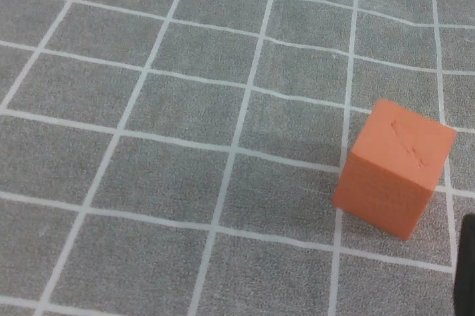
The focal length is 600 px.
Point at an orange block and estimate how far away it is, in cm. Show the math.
Pixel: (395, 168)
Edges: (369, 222), (418, 113)
Apparent span = √((418 - 369)² + (222 - 113)²) = 120 px
Actual span ≈ 4.8 cm
Depth = focal length × actual span / apparent span = 600 × 4.8 / 120 = 24.0 cm
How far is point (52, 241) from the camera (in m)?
0.210
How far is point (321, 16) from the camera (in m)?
0.336
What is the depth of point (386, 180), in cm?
22.5
